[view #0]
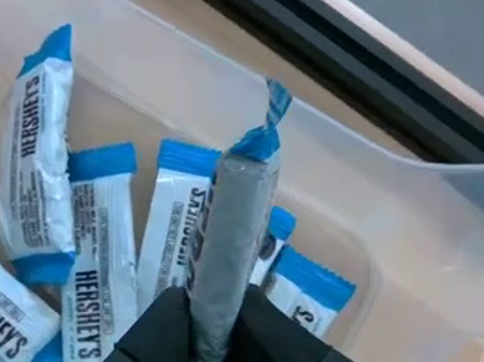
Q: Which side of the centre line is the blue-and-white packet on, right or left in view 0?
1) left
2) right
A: 1) left
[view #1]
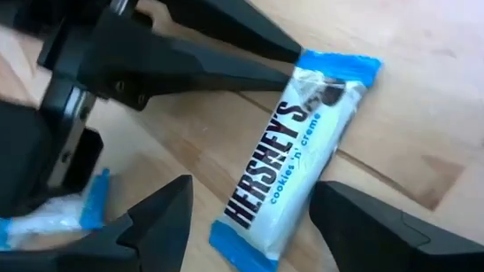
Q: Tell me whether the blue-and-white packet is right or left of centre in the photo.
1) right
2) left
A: 1) right
